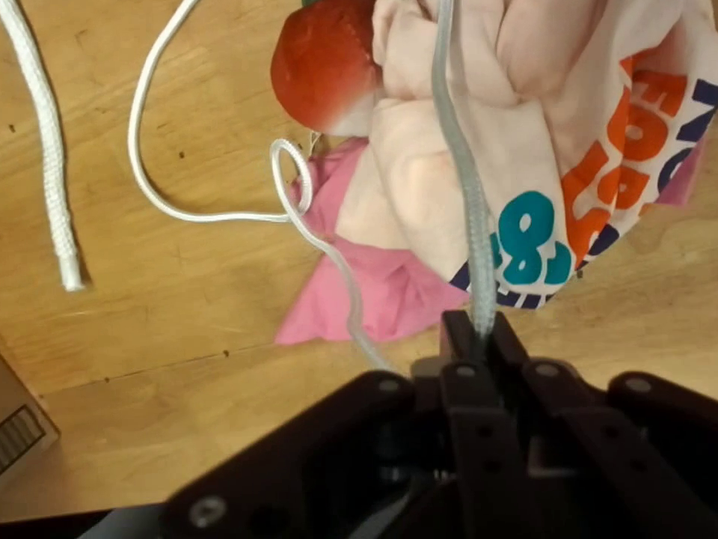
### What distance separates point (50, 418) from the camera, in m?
0.57 m

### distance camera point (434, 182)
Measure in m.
0.28 m

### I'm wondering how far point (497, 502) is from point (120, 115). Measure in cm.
41 cm

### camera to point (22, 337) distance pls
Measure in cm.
53 cm

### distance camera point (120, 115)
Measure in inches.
16 in

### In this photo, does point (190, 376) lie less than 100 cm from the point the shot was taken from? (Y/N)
Y

